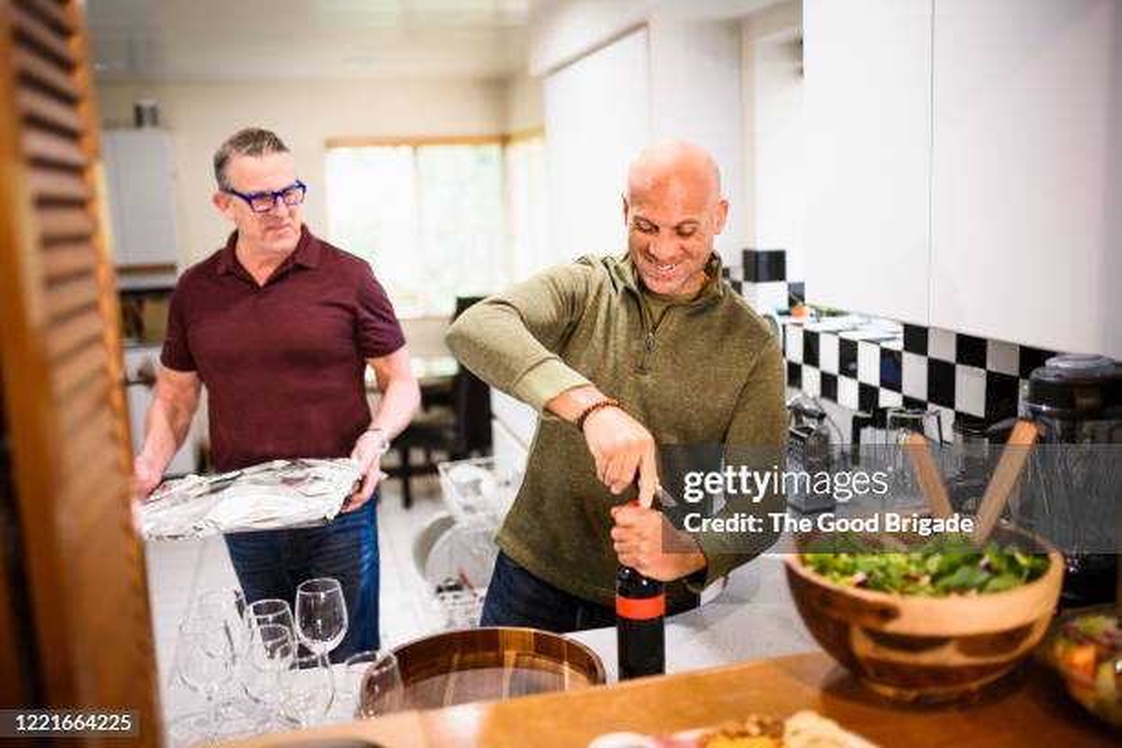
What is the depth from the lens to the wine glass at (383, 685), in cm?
111.7
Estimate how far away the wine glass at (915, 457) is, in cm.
211.3
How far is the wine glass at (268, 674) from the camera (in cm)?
129.2
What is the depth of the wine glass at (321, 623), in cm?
148.6
